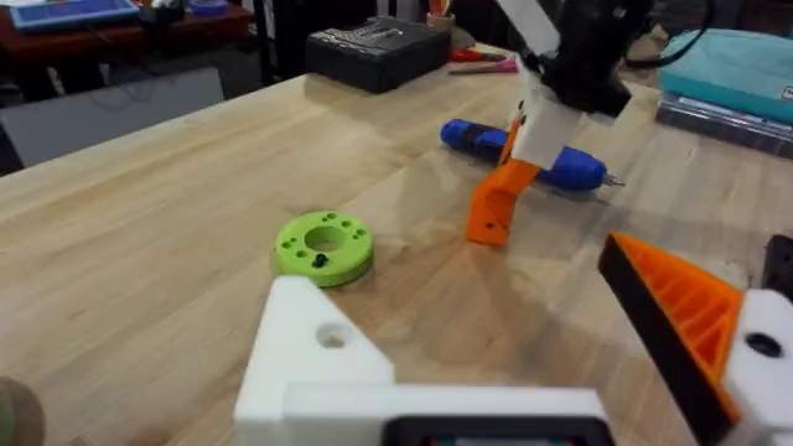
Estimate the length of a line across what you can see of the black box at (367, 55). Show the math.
Actual size ≈ 26.4 cm
Edges: (306, 55), (447, 55)
Size in the image = 447 − 306 = 141 px
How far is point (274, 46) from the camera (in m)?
2.806
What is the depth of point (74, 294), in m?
0.373
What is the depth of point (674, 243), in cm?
47.0
